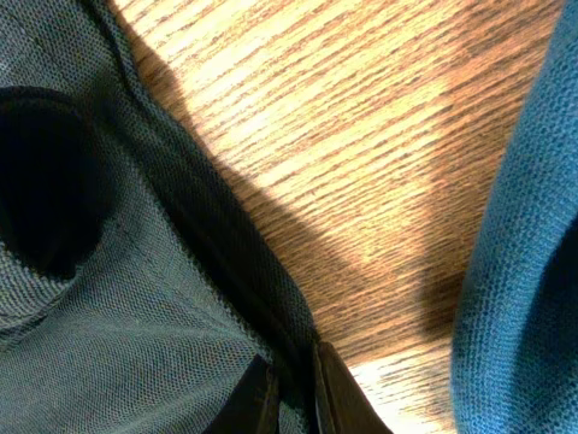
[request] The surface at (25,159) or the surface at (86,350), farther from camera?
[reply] surface at (86,350)
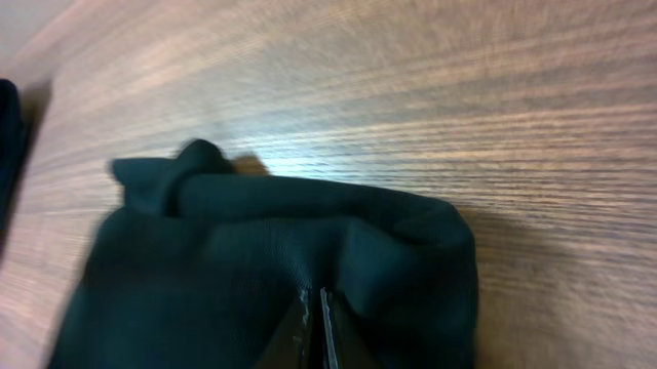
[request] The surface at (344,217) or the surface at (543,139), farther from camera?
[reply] surface at (344,217)
